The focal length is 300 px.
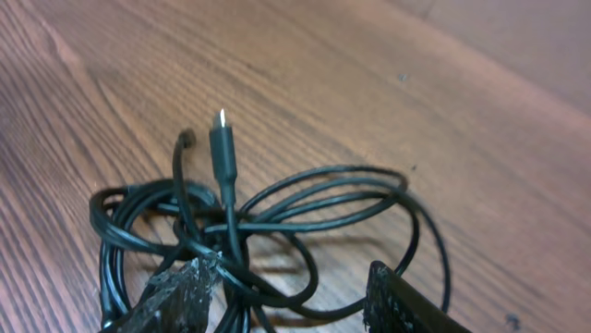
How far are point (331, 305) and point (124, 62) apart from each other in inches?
10.04

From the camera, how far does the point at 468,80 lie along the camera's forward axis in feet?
1.09

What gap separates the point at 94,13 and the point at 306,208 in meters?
0.29

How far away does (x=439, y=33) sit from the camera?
0.38 m

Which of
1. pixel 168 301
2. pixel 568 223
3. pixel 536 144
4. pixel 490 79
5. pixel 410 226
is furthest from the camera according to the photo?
pixel 490 79

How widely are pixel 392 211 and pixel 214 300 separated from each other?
0.13 metres

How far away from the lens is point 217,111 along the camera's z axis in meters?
0.24

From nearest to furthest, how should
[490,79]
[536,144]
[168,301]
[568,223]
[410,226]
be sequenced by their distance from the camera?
1. [168,301]
2. [410,226]
3. [568,223]
4. [536,144]
5. [490,79]

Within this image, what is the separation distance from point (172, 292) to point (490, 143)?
0.987 feet

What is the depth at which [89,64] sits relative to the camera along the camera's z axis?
0.25 meters

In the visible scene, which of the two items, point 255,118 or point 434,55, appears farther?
point 434,55

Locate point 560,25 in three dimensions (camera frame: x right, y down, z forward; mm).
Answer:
(283, -147, 314)

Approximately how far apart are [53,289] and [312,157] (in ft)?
0.57

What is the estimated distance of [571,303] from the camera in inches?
7.78

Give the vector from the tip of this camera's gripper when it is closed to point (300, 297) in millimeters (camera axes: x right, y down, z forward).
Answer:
(4, 32, 56)

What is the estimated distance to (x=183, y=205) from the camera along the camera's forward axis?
5.95 inches

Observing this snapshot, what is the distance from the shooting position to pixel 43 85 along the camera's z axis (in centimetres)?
23.0

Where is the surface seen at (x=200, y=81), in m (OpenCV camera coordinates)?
(-0.080, -0.072, 0.260)

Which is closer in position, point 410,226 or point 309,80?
point 410,226

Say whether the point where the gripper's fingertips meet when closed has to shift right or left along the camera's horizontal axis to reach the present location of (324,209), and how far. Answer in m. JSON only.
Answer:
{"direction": "right", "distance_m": 0.022}

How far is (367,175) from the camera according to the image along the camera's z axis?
9.11 inches

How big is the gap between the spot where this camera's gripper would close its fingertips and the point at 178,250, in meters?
0.07

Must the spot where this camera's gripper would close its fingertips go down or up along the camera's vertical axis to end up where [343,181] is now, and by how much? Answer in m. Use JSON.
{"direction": "up", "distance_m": 0.023}

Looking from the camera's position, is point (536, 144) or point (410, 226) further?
point (536, 144)

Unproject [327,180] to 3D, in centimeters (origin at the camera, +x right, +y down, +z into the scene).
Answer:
(2.6, 1.2, 22.3)

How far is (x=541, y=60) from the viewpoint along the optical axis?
0.34 meters

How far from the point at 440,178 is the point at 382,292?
7.50 inches
